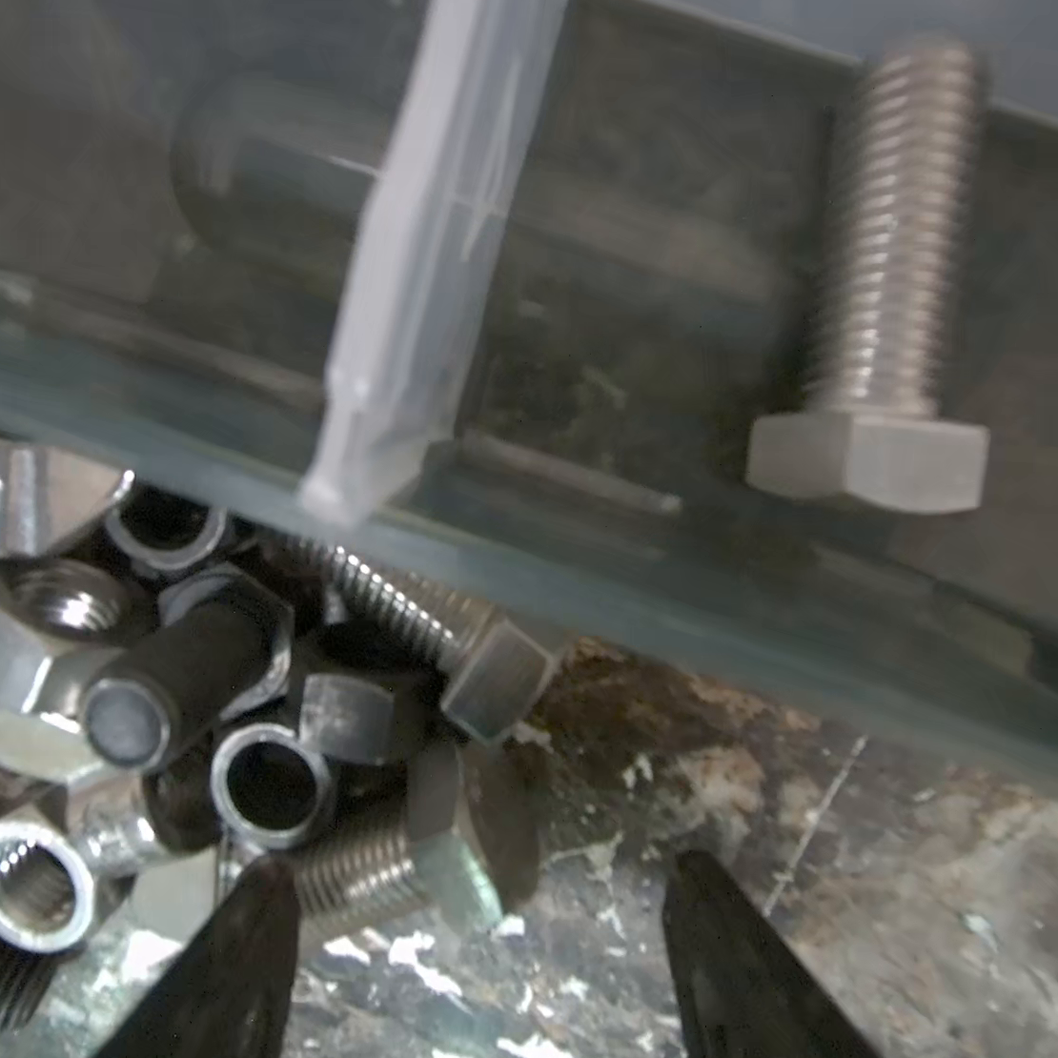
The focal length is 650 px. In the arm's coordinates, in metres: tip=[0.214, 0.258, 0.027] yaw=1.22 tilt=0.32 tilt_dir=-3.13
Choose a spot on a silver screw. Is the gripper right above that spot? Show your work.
Silver screw: pixel (383, 873)
Spot straight below the gripper: (478, 895)
Gap right in the picture ≈ -0.015 m
Gap up in the picture ≈ 0.001 m
Picture right, in the arm's axes = (cos(yaw), sin(yaw)) = (cos(1.22), sin(1.22)) = (0.344, 0.939)
Picture up, in the arm's axes = (-sin(yaw), cos(yaw)) = (-0.939, 0.344)
Move = gap right * picture right + gap up * picture up = -0.015 * (0.344, 0.939) + 0.001 * (-0.939, 0.344) = (-0.006, -0.014) m
Goal = tip + move = (0.214, 0.258) + (-0.006, -0.014) = (0.208, 0.244) m
Length of the move = sqrt((-0.006)^2 + (-0.014)^2) = 0.015 m
Lined up (within 0.02 m)? 0.015 < 0.02, so yes
